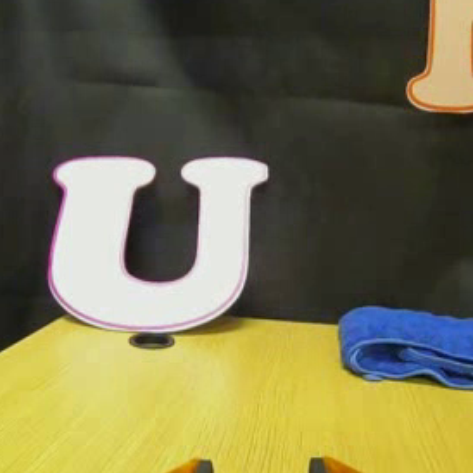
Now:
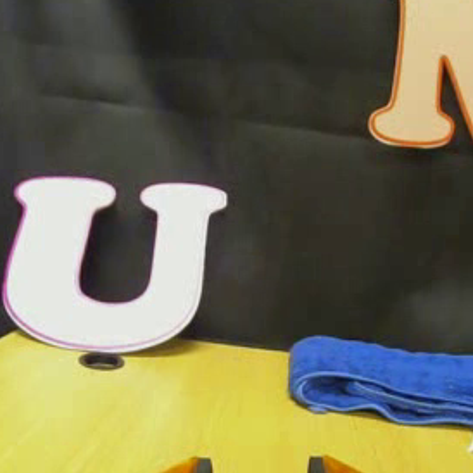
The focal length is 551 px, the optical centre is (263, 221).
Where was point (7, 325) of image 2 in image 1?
[56, 310]
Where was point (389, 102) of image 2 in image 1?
[424, 70]
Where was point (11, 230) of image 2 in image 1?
[52, 213]
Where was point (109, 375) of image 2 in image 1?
[161, 354]
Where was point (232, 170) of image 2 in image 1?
[270, 143]
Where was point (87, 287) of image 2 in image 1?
[133, 267]
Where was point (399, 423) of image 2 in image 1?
[454, 388]
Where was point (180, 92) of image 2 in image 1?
[213, 71]
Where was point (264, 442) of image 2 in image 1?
[321, 415]
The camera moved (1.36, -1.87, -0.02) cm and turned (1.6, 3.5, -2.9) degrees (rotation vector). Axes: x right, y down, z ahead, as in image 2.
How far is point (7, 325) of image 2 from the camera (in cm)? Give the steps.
Same point in image 1: (56, 310)
Lens distortion: too large to triangulate
Depth: about 72.3 cm
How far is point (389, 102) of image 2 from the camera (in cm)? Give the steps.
Same point in image 1: (424, 70)
Lens distortion: too large to triangulate
Depth: about 71.1 cm
